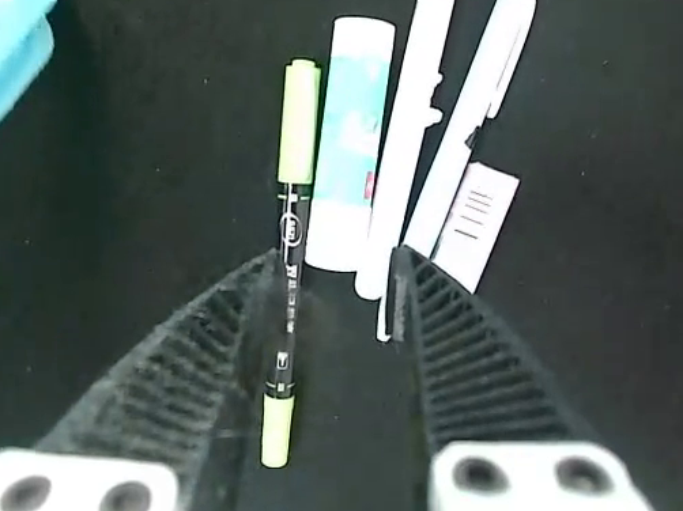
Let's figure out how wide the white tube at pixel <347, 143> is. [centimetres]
2.0 centimetres
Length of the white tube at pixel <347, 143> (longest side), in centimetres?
8.3 centimetres
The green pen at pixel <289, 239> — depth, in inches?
8.1 inches
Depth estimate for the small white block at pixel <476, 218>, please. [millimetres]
219 millimetres
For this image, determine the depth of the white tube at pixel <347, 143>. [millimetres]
199 millimetres
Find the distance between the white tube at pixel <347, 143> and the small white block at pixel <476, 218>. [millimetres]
56 millimetres
